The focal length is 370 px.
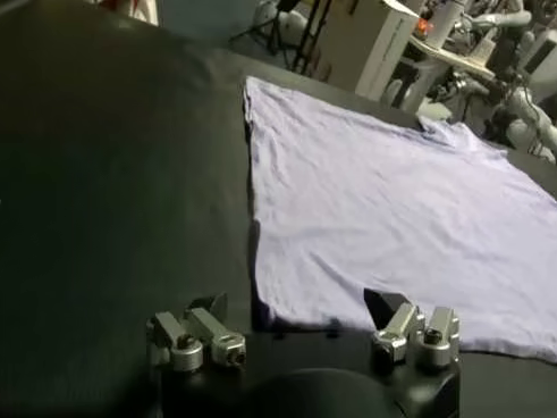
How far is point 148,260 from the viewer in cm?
27.1

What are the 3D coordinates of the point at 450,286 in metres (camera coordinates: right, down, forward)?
(0.166, 0.075, 0.355)

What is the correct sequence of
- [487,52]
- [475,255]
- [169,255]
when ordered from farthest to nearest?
[487,52]
[475,255]
[169,255]

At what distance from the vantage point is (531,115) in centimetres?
172.6

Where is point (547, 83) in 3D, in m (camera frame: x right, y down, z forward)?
(1.370, -0.638, 1.867)

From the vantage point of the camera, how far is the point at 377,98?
4.730 ft

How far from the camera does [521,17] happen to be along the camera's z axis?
2.41m

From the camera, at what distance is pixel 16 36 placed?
0.46 meters

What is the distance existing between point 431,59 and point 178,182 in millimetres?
1559

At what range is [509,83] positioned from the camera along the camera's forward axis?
1.70m

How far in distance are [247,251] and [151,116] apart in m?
0.21

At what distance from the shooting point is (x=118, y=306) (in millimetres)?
237

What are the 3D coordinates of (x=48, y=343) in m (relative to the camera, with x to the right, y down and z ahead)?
(-0.129, 0.075, 0.208)

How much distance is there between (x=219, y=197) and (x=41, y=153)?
0.508ft

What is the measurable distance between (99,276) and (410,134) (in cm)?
53.9

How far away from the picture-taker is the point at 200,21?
3698 mm

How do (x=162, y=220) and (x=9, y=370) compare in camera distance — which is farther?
(x=162, y=220)

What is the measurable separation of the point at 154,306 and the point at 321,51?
1.89 m

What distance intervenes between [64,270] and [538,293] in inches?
17.68

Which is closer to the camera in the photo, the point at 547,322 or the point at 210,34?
the point at 547,322

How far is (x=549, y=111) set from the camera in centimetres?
192.1

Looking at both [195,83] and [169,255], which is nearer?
[169,255]

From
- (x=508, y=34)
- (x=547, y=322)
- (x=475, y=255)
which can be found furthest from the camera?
(x=508, y=34)
